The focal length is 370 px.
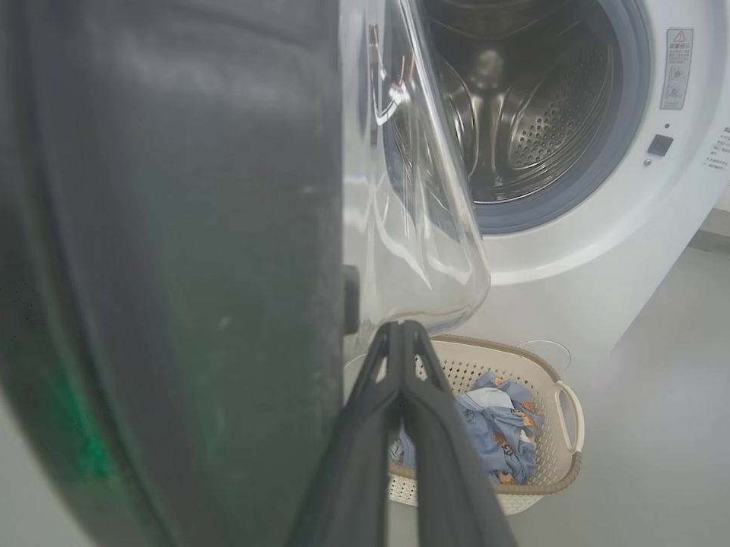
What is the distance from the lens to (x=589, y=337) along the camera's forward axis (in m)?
0.56

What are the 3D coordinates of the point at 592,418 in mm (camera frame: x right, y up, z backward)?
(392, -253, -616)

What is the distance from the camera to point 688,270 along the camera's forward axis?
0.98 metres

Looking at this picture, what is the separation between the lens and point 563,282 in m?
0.51

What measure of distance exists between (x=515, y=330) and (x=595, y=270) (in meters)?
0.16

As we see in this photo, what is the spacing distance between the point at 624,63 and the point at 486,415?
1.512ft

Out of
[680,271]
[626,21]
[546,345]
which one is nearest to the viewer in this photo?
[626,21]

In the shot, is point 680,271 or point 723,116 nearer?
point 723,116

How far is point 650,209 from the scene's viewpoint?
0.41 m

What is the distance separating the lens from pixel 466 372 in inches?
23.55

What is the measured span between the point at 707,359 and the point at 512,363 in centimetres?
53.1

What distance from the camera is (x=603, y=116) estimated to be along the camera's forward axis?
393 millimetres

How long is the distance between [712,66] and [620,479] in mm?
568

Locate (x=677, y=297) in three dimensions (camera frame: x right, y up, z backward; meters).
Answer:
(0.805, -0.064, -0.883)

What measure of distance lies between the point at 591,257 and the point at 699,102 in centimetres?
20.9

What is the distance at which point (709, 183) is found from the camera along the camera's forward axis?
37.5 cm

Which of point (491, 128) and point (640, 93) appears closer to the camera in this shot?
point (640, 93)

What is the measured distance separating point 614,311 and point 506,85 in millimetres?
431

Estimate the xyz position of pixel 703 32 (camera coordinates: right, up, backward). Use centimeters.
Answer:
(31.8, 23.0, -30.5)

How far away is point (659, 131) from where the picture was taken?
37.1cm

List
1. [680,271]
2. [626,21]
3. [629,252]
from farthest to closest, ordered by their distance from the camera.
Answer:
[680,271]
[629,252]
[626,21]

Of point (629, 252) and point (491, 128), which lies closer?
point (629, 252)

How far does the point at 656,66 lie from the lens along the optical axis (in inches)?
13.18
